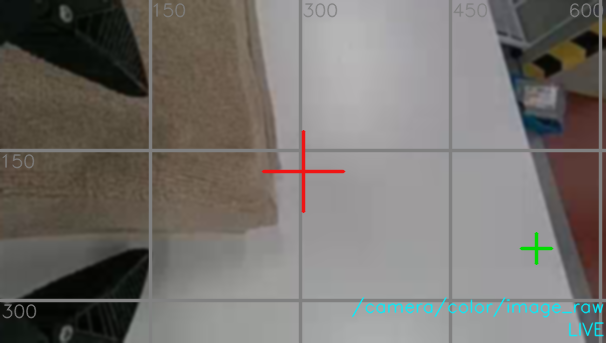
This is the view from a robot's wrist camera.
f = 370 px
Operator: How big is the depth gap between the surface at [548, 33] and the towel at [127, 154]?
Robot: 168.4 cm
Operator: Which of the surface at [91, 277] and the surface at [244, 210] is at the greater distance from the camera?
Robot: the surface at [244, 210]
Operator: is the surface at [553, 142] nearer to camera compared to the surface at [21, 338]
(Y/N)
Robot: N
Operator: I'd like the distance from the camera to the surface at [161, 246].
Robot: 20.3 cm
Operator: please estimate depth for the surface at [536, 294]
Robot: 31.7 cm
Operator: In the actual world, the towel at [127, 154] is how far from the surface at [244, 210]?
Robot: 6.9 cm
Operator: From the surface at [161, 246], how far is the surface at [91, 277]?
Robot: 5.5 cm
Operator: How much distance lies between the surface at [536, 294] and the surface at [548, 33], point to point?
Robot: 201.2 cm
